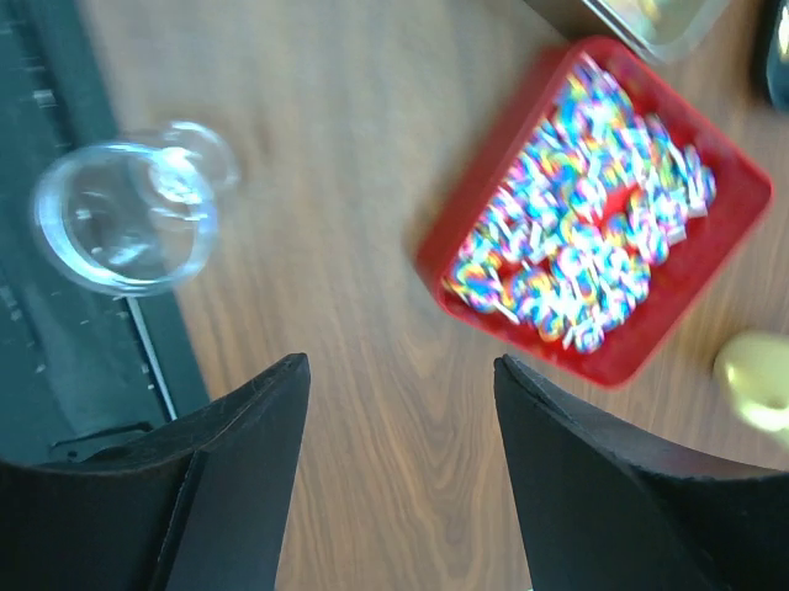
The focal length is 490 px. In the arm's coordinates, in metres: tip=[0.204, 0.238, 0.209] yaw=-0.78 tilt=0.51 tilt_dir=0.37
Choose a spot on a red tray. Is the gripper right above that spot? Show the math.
Red tray: at (744, 200)
Spot straight below the gripper: (335, 213)
Gap right in the picture ≈ 0.287 m
Gap up in the picture ≈ 0.007 m
Picture right, in the arm's axes = (cos(yaw), sin(yaw)) = (cos(-0.78), sin(-0.78)) = (0.711, -0.703)
Picture up, in the arm's axes = (-sin(yaw), cos(yaw)) = (0.703, 0.711)
Move = gap right * picture right + gap up * picture up = 0.287 * (0.711, -0.703) + 0.007 * (0.703, 0.711) = (0.209, -0.197) m
New position = tip + move = (0.204, 0.238) + (0.209, -0.197) = (0.413, 0.041) m
Length of the move = sqrt(0.209^2 + (-0.197)^2) = 0.287 m
Lined up (within 0.02 m)? 0.287 >= 0.02, so no
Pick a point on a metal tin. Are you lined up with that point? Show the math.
Metal tin: at (661, 30)
Spot straight below the gripper: (335, 213)
Gap right in the picture ≈ 0.201 m
Gap up in the picture ≈ 0.113 m
Picture right, in the arm's axes = (cos(yaw), sin(yaw)) = (cos(-0.78), sin(-0.78)) = (0.711, -0.703)
Picture up, in the arm's axes = (-sin(yaw), cos(yaw)) = (0.703, 0.711)
Move = gap right * picture right + gap up * picture up = 0.201 * (0.711, -0.703) + 0.113 * (0.703, 0.711) = (0.222, -0.061) m
New position = tip + move = (0.204, 0.238) + (0.222, -0.061) = (0.426, 0.177) m
Length of the move = sqrt(0.222^2 + (-0.061)^2) = 0.230 m
Lined up (within 0.02 m)? 0.230 >= 0.02, so no
